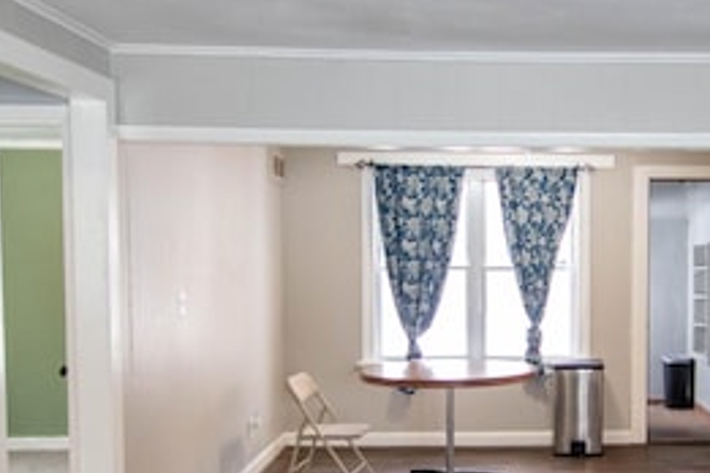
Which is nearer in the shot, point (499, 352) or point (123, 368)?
point (123, 368)

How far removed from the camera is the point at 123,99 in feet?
12.4

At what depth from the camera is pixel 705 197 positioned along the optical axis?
320 inches

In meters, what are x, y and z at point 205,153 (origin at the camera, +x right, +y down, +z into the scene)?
(-0.78, -0.43, 4.86)

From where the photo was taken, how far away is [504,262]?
264 inches

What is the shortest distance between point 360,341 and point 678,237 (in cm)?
439

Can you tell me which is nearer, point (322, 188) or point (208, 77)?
point (208, 77)

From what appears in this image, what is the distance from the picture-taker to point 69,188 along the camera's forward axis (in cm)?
371

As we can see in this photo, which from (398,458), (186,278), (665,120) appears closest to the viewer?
(665,120)

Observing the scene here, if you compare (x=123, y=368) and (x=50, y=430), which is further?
(x=50, y=430)

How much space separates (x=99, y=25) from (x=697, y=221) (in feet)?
22.4

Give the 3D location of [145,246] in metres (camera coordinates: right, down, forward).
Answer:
(-0.92, 0.06, 4.06)

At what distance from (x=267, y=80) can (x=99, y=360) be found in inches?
53.3

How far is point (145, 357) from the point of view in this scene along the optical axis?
402 centimetres

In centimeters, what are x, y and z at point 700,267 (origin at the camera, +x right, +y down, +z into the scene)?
(360, 32, 829)

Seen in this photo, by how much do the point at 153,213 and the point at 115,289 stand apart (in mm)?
585

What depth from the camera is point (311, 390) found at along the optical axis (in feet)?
17.0

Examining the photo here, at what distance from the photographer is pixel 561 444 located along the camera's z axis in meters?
6.11

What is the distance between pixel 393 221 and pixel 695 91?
3.40 metres

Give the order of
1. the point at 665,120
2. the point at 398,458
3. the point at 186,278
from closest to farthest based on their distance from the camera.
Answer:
the point at 665,120 < the point at 186,278 < the point at 398,458

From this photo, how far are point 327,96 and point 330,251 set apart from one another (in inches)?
124

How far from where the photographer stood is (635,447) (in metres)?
6.26

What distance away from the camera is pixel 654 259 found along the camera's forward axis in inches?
364
